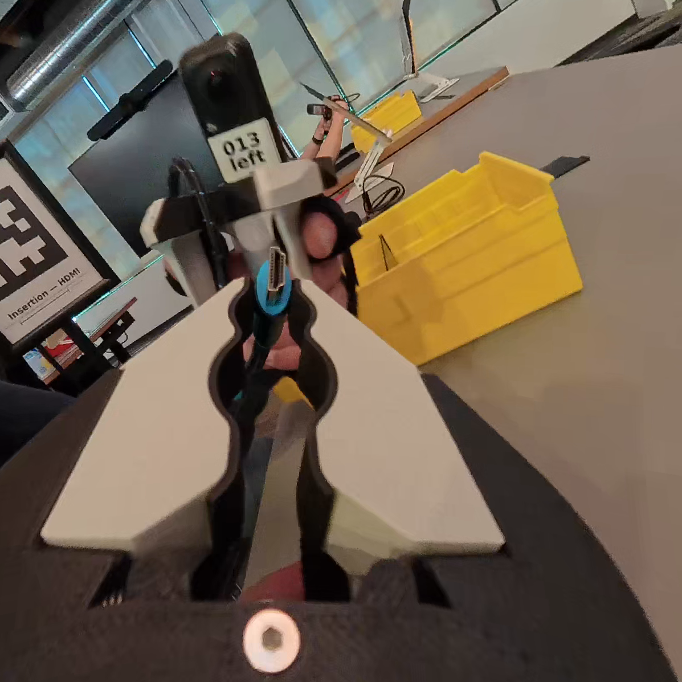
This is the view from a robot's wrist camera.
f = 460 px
Q: Camera distance of the spot at 452,128? Report lengths in centimetres. Roughly is fine. Say it as you would aloud.
A: one hundred forty-eight centimetres
Q: Could you check if the spot at 550,21 is closer to the camera than 180 centimetres?
A: no
Q: does the spot at 501,287 sit further than 95 centimetres away from the lens
A: no
Q: What distance is the spot at 670,522 from the camera at? Report lengths in centimetres. Roughly is fine. Say it as you would aloud.
A: twenty-four centimetres
Q: Please tell me the depth of the spot at 153,352 as seen from the camera. Report lengths in centimetres. Roughly is fine. Say it as you would aloud.
A: nine centimetres
Q: Checking: how far is the spot at 9,555 from my camera right now? Report lengths in centimetres. Roughly is fine. Say it as you would aloud.
A: six centimetres
